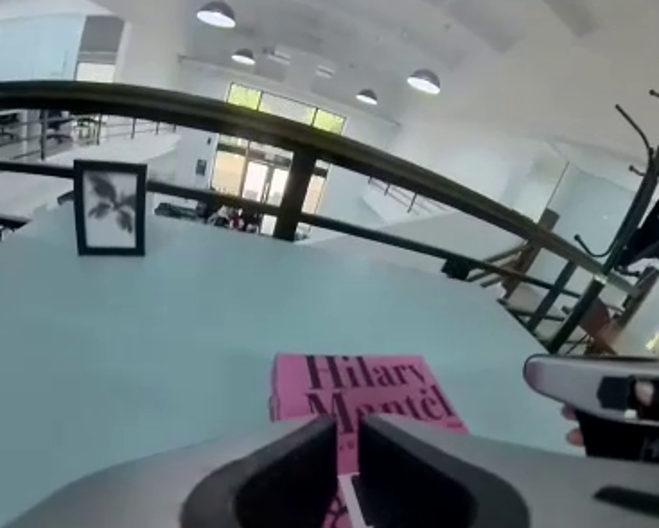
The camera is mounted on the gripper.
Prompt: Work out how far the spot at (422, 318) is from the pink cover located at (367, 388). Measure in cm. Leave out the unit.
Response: 34.7

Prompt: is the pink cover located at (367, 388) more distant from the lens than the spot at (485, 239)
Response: No.

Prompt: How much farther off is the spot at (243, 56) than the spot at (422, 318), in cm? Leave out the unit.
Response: 452.2

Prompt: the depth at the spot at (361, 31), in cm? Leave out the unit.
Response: 424.8

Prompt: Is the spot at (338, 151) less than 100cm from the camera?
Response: Yes.

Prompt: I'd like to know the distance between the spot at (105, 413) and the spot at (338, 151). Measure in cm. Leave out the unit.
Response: 68.2

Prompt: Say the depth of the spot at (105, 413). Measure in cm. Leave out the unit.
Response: 19.0

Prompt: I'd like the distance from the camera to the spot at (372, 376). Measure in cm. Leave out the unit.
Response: 23.7

